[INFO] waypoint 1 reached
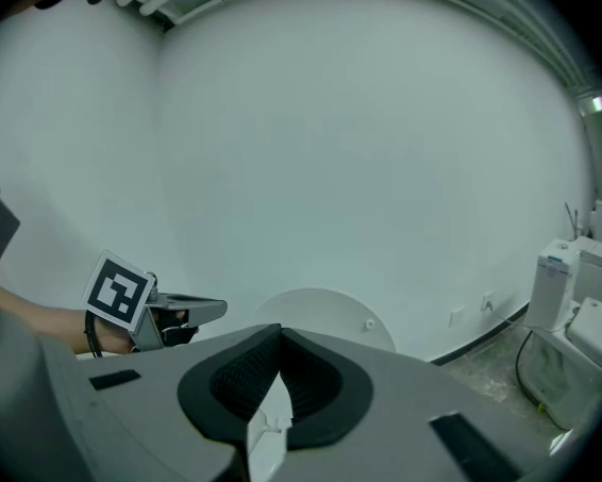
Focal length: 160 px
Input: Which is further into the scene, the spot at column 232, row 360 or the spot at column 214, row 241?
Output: the spot at column 214, row 241
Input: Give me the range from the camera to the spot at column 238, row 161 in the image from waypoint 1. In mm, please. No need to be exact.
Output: 558 mm
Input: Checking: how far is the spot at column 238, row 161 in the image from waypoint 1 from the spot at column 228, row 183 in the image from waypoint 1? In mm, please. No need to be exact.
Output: 96 mm
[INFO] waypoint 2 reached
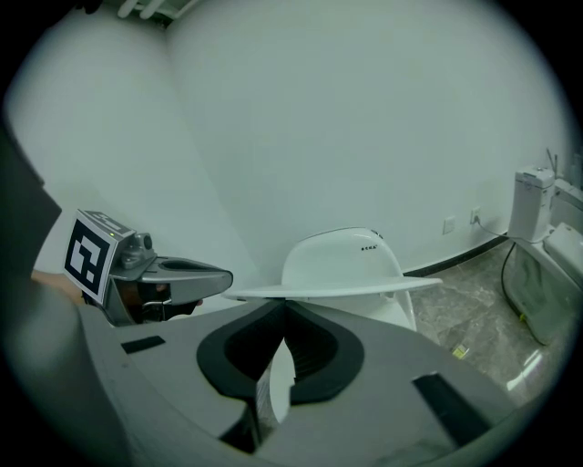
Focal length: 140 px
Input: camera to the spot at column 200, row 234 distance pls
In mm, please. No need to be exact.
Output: 638 mm
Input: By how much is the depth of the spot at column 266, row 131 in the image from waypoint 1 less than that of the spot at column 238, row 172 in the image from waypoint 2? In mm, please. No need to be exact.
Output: 153 mm
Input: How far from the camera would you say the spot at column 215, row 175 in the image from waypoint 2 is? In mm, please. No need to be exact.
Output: 726 mm
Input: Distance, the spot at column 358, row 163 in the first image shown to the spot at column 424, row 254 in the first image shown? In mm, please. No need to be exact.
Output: 426 mm
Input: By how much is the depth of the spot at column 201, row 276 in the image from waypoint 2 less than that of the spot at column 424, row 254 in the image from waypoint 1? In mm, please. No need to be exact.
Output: 421 mm
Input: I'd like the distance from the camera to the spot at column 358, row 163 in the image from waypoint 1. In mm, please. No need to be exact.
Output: 532 mm
